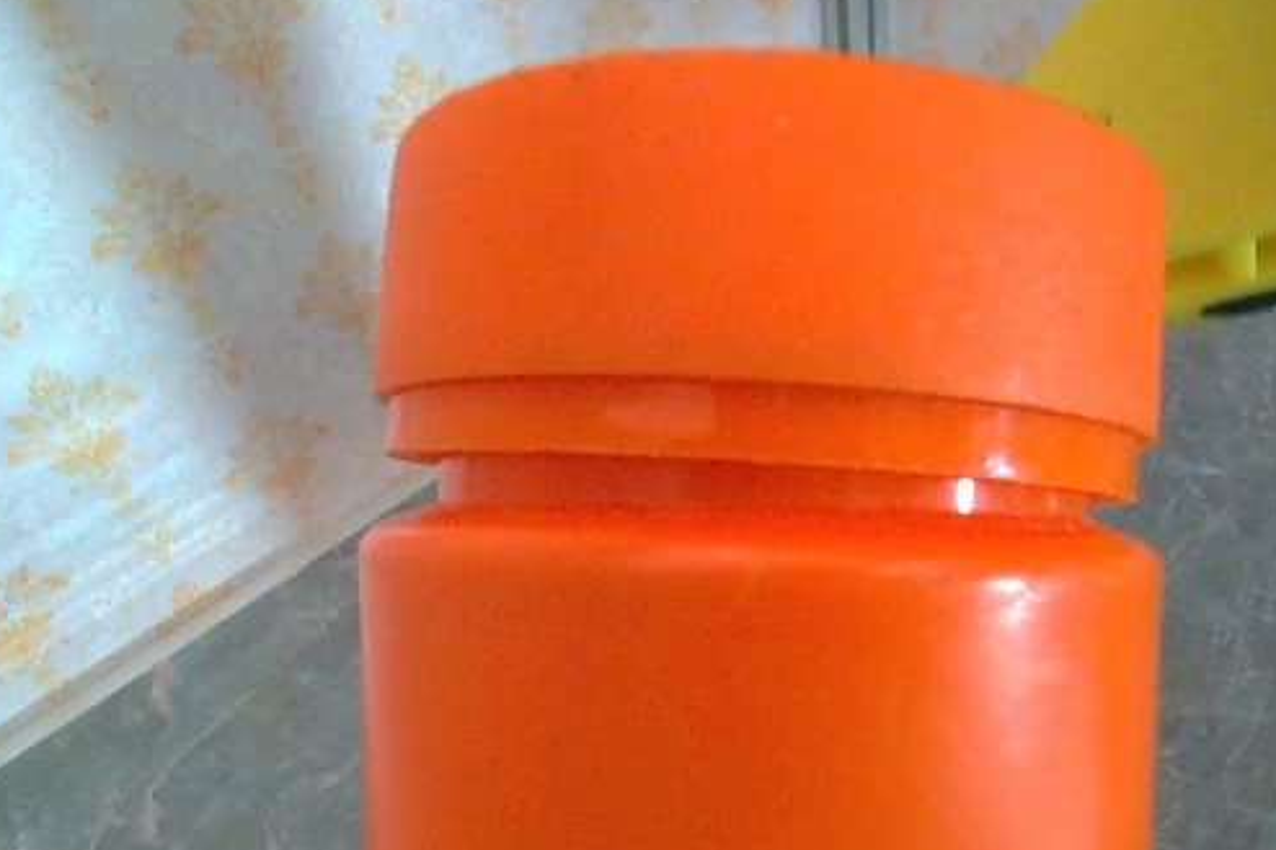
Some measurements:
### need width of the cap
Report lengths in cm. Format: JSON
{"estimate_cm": 1.6}

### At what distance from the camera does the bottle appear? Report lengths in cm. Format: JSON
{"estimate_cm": 5.0}

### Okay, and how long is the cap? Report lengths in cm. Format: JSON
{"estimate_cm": 4.7}

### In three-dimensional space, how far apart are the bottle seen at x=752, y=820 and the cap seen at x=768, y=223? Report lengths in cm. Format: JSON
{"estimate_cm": 2.9}

